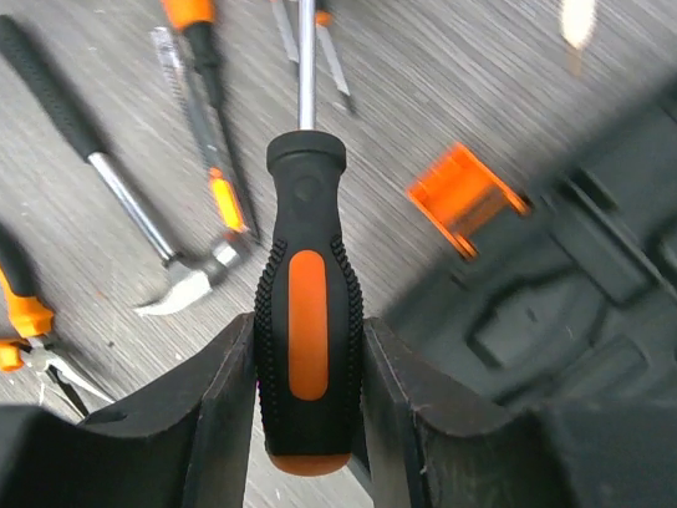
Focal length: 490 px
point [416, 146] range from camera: 25.5 centimeters
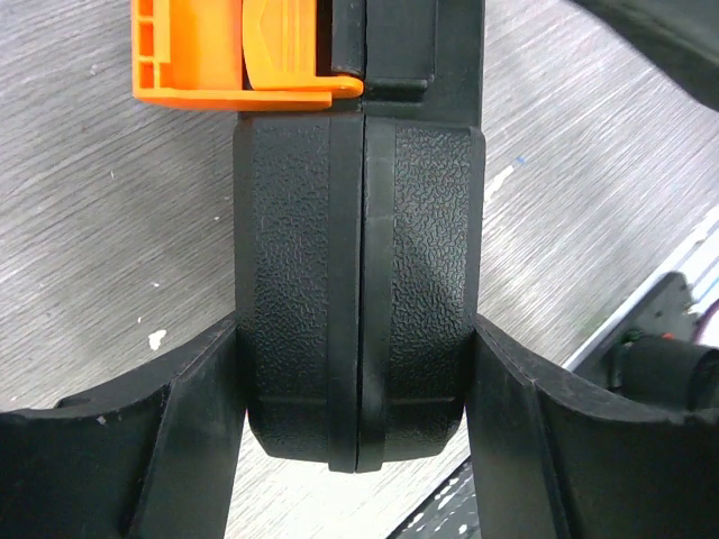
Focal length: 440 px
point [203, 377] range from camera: 9.6 centimeters
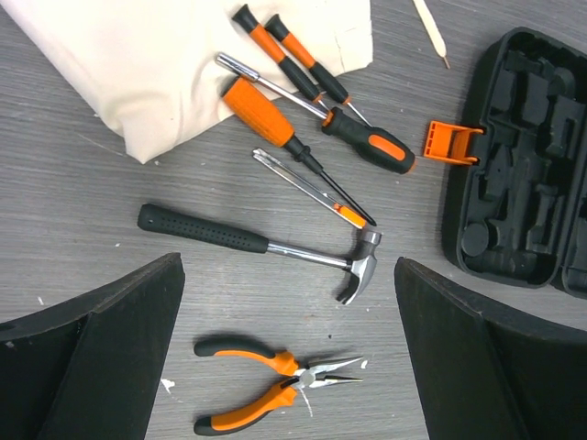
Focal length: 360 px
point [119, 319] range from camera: 9.4 centimeters
